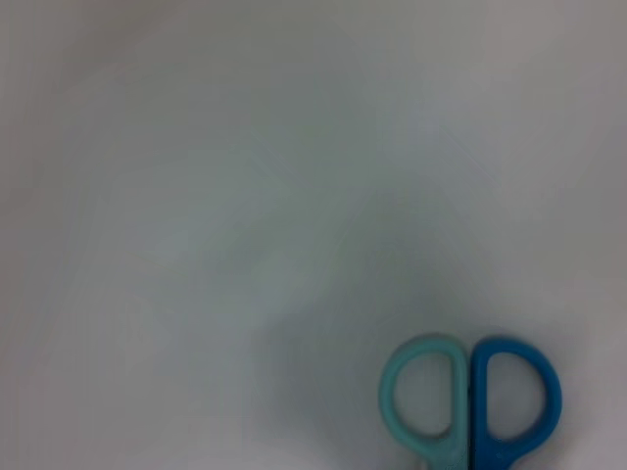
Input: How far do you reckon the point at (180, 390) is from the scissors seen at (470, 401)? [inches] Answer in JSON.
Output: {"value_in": 3.5}
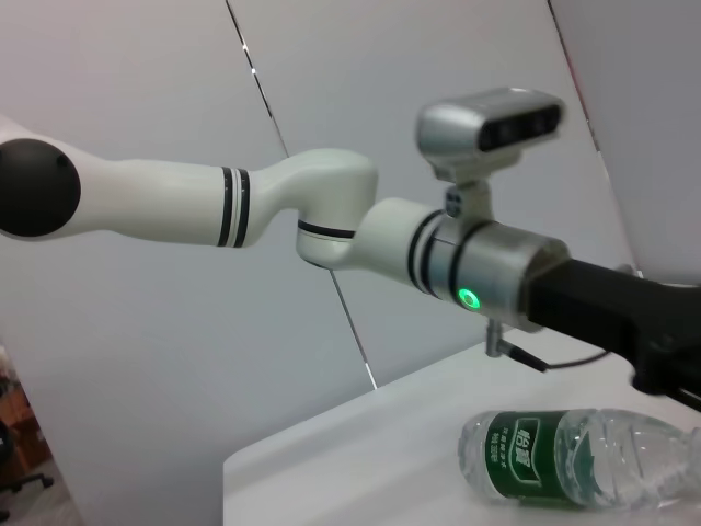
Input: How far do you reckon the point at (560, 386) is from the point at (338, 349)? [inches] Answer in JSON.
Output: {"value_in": 12.0}
